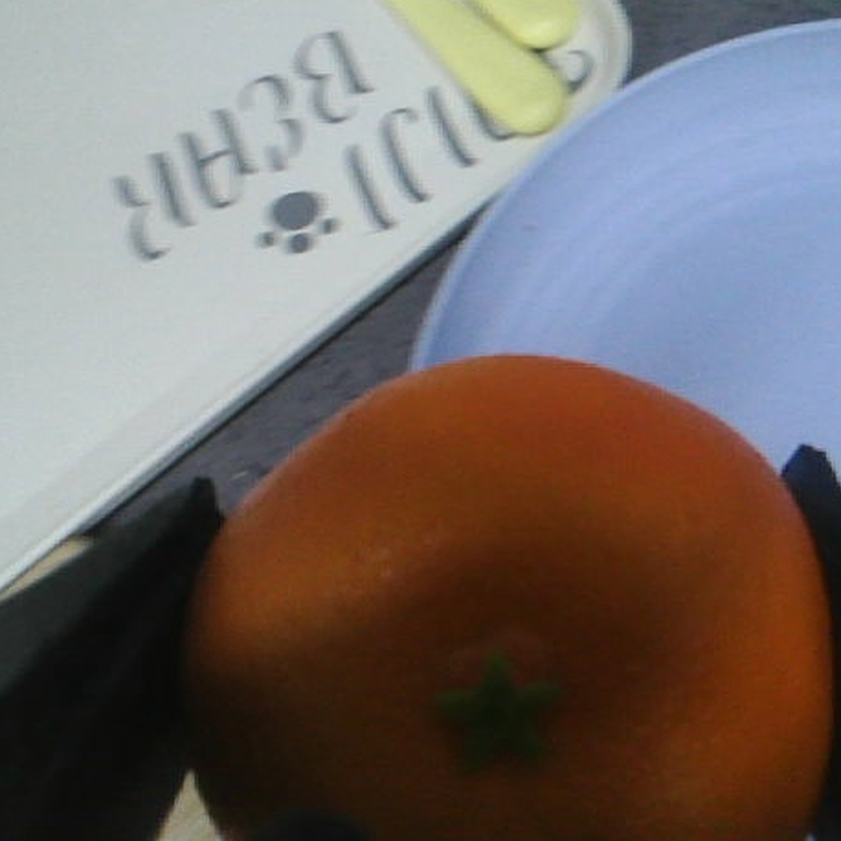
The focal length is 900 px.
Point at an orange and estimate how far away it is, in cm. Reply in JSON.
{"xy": [516, 610], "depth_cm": 8.0}
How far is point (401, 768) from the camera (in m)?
0.076
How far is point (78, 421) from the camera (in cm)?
22.7
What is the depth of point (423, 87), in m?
0.261
